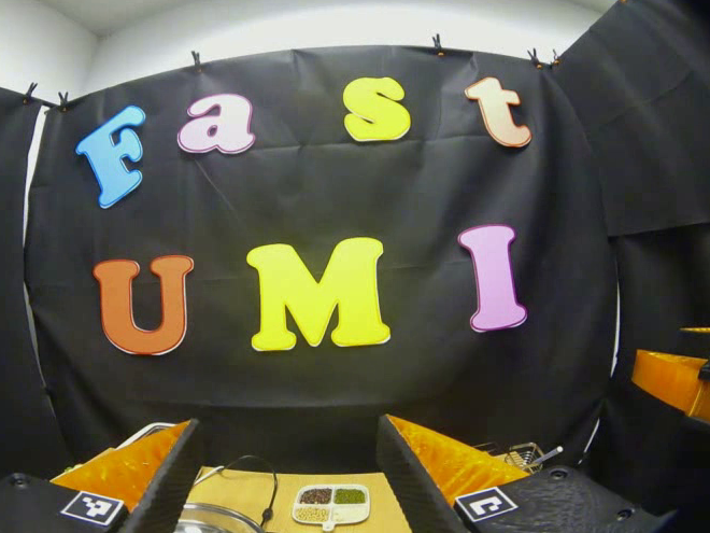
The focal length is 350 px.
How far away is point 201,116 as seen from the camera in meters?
0.809

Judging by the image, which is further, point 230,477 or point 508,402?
point 508,402

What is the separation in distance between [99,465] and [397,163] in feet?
2.831

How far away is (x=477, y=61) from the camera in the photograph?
875 mm

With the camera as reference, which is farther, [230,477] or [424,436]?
[230,477]

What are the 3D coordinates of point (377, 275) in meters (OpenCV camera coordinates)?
(0.052, 0.023, 0.801)

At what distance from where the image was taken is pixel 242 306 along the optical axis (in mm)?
772

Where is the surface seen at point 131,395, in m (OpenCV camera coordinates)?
(-0.582, 0.398, 0.717)

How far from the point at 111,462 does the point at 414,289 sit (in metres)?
0.762

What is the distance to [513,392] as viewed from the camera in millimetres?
763

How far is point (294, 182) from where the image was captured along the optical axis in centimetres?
80.9

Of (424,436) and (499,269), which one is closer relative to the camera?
(424,436)

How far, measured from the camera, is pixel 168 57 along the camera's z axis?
0.911 meters

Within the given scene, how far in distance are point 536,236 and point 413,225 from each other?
34.2cm

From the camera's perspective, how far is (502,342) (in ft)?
2.576

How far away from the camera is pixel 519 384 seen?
29.94 inches

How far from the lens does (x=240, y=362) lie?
0.759 metres

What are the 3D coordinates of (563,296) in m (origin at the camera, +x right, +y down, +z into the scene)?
(0.563, 0.084, 0.799)

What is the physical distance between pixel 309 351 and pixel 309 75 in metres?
0.845

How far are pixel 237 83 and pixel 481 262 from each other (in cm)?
86.6

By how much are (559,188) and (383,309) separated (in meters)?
0.644
